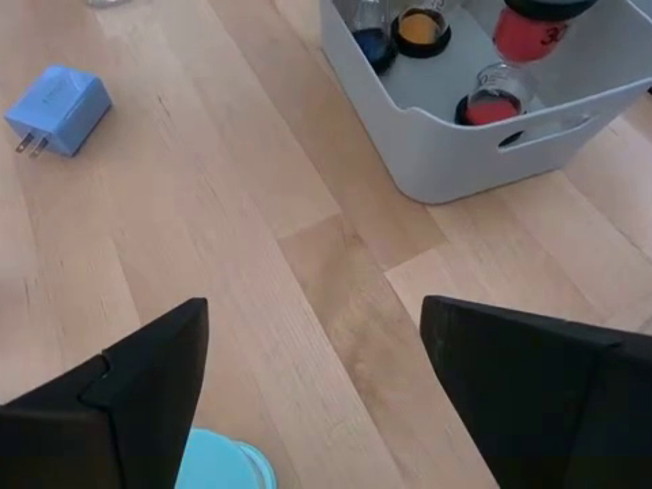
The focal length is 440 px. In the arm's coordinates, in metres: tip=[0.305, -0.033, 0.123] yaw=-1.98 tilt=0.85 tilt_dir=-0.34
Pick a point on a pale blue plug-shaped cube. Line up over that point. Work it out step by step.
Pale blue plug-shaped cube: pixel (56, 114)
Where the gripper would land: (322, 404)
Error right in the image ≈ -0.170 m
Error up in the image ≈ 0.183 m
Image right, in the arm's axes = (cos(yaw), sin(yaw)) = (cos(-1.98), sin(-1.98)) = (-0.398, -0.917)
Image up, in the arm's axes = (-sin(yaw), cos(yaw)) = (0.917, -0.398)
Move = error right * image right + error up * image up = -0.170 * (-0.398, -0.917) + 0.183 * (0.917, -0.398) = (0.235, 0.083) m
New position = tip + move = (0.305, -0.033) + (0.235, 0.083) = (0.540, 0.050) m
Distance to move = sqrt(0.235^2 + 0.083^2) = 0.249 m
Lined up to begin with (within 0.02 m)? 0.249 >= 0.02, so no
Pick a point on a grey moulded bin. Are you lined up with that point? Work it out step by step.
Grey moulded bin: pixel (446, 158)
Where the gripper would land: (322, 404)
Error right in the image ≈ 0.071 m
Error up in the image ≈ 0.116 m
Image right, in the arm's axes = (cos(yaw), sin(yaw)) = (cos(-1.98), sin(-1.98)) = (-0.398, -0.917)
Image up, in the arm's axes = (-sin(yaw), cos(yaw)) = (0.917, -0.398)
Move = error right * image right + error up * image up = 0.071 * (-0.398, -0.917) + 0.116 * (0.917, -0.398) = (0.078, -0.111) m
New position = tip + move = (0.305, -0.033) + (0.078, -0.111) = (0.383, -0.144) m
Distance to move = sqrt(0.078^2 + (-0.111)^2) = 0.136 m
Lined up (within 0.02 m)? 0.136 >= 0.02, so no
